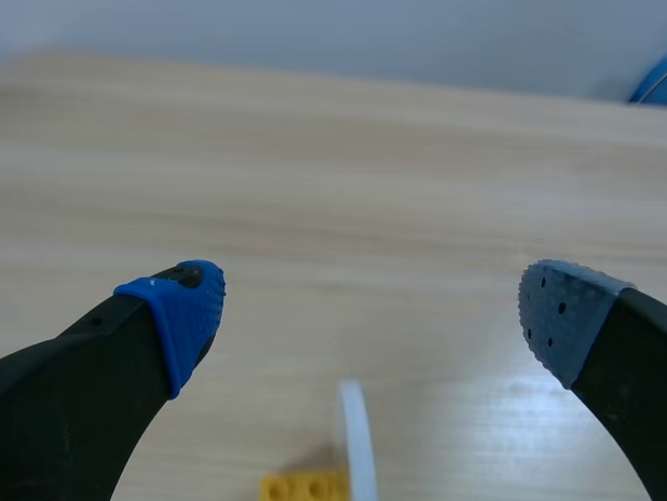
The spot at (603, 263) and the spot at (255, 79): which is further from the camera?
The spot at (255, 79) is farther.
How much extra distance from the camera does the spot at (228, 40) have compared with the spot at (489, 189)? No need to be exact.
Estimated 19 cm.
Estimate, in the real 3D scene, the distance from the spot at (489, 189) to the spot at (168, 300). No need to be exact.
It's about 30 cm.
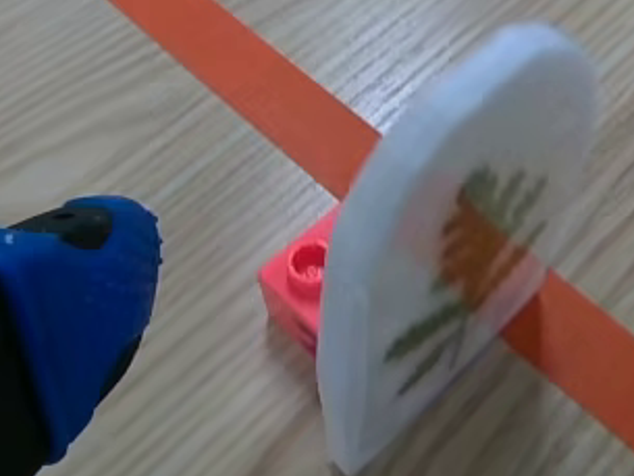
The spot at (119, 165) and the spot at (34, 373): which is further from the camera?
The spot at (119, 165) is farther.
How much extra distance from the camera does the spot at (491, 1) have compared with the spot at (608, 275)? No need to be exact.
Estimated 4 cm.
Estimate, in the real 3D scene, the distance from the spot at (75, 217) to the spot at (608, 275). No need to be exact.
It's about 12 cm.
